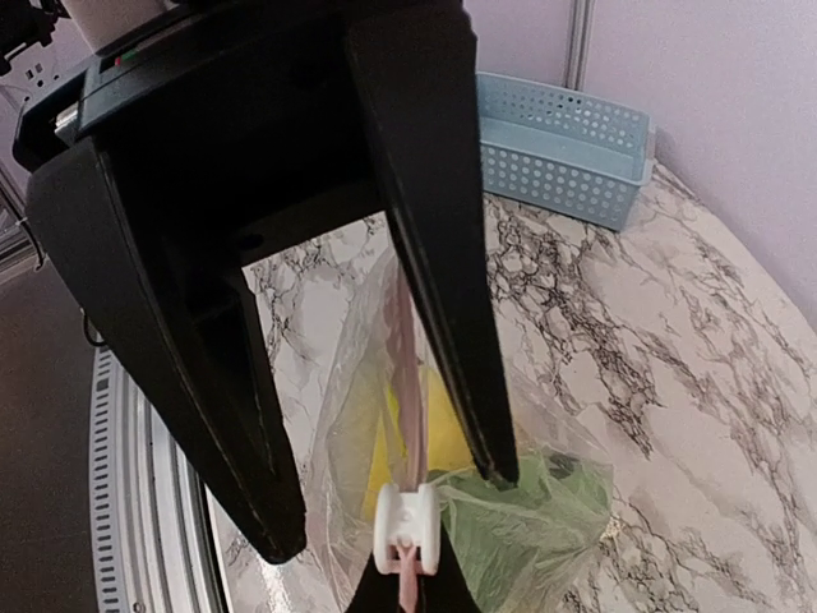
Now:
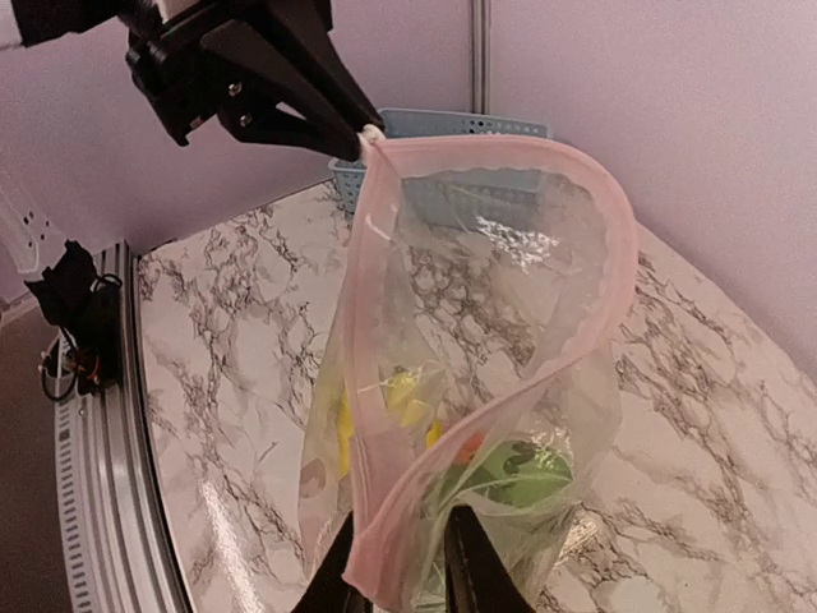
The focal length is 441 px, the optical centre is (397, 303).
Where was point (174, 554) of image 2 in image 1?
[211, 530]
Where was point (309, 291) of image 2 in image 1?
[385, 257]
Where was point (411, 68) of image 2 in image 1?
[508, 33]
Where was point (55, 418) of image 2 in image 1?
[94, 365]
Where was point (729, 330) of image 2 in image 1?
[808, 362]
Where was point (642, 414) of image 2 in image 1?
[718, 440]
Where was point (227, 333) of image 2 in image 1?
[292, 294]
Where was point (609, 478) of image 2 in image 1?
[679, 503]
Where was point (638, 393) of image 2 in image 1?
[717, 417]
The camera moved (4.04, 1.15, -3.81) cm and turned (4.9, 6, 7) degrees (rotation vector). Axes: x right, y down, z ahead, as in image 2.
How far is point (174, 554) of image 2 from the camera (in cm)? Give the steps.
Same point in image 1: (211, 530)
Lens distortion: too large to triangulate
Estimated depth ≈ 33.1 cm
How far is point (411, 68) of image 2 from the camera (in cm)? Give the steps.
Same point in image 1: (508, 33)
Lens distortion: too large to triangulate
Estimated depth ≈ 73.3 cm
